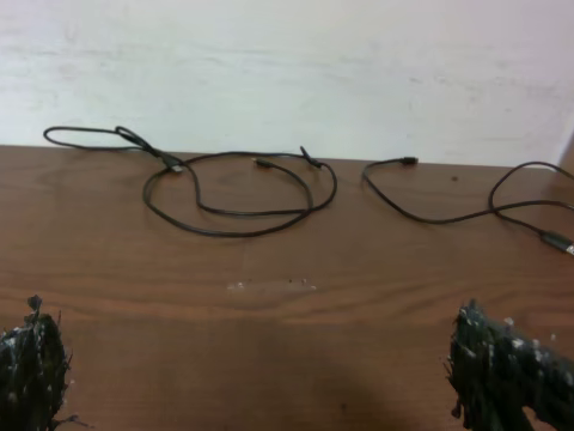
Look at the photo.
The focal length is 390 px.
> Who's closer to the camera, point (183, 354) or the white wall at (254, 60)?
point (183, 354)
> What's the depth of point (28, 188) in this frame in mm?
468
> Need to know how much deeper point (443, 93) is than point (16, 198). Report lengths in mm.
179
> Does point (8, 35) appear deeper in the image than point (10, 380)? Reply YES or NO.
YES
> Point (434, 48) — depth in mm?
588
